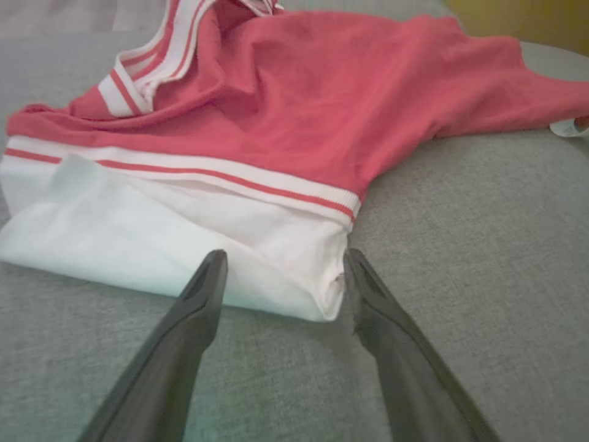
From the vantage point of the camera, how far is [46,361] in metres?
0.092

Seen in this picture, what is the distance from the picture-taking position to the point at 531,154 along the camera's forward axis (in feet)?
0.635

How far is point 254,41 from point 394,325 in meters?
0.179

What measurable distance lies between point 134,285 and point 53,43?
0.251 meters

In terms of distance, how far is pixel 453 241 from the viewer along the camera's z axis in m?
0.143

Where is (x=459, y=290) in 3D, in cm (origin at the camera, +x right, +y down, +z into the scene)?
(7.1, 3.0, 12.9)

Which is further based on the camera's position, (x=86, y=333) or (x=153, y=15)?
(x=153, y=15)

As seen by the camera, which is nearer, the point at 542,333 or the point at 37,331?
the point at 37,331

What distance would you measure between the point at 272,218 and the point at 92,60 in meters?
0.201

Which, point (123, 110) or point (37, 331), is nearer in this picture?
point (37, 331)

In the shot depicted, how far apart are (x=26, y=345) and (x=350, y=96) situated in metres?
0.202

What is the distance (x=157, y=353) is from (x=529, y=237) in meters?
0.174

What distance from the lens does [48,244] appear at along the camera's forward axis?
10.7 cm

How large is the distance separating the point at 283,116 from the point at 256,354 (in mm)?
123

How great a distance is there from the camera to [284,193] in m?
0.133

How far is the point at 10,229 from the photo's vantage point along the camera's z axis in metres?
0.108

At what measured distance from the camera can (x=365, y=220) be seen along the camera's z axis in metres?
0.143

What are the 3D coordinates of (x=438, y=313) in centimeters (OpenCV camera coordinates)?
(5.9, 3.8, 12.2)

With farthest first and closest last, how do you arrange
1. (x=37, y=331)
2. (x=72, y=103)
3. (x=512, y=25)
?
(x=512, y=25), (x=72, y=103), (x=37, y=331)

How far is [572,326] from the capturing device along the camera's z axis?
0.128 meters

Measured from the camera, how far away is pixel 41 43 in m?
0.236

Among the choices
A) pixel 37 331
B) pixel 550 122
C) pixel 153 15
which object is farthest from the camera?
pixel 153 15

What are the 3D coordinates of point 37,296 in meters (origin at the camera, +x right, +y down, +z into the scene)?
(-0.095, 0.028, 0.103)
